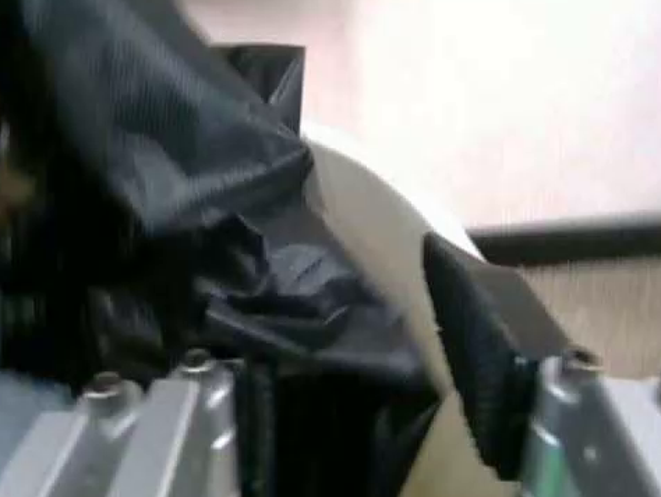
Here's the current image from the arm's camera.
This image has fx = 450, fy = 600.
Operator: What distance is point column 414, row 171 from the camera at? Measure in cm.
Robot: 51 cm
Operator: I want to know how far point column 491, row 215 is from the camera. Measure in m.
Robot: 0.55 m
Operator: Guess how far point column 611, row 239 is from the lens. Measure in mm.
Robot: 568 mm
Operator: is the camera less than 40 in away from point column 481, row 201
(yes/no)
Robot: Yes
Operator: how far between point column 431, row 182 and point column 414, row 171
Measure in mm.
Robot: 23 mm
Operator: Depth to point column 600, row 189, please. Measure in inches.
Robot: 21 in
